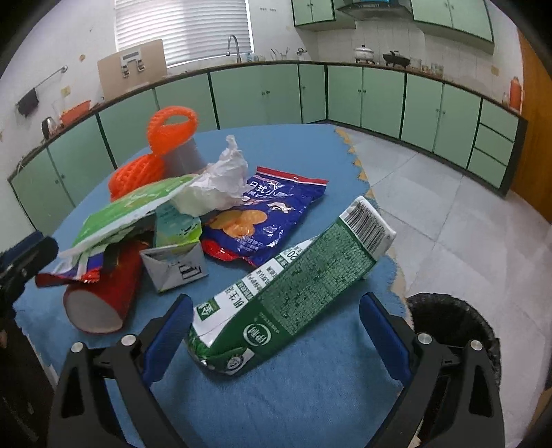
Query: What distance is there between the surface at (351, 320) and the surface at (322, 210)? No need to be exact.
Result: about 10 centimeters
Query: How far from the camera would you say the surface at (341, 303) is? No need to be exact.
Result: about 13 centimeters
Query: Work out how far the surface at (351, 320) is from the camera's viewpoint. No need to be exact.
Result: about 12 centimeters
